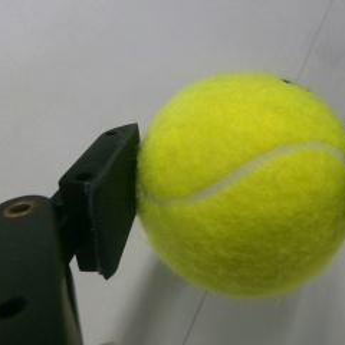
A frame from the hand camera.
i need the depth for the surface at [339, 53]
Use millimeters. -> Around 206mm.
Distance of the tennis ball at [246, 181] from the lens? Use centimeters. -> About 5.9cm from the camera.
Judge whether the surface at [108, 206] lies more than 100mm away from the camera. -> No.
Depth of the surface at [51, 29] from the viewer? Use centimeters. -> Maybe 20.3cm.
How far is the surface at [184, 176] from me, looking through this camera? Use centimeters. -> Its depth is about 6.4cm.
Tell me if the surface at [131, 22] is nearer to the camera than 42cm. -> Yes.
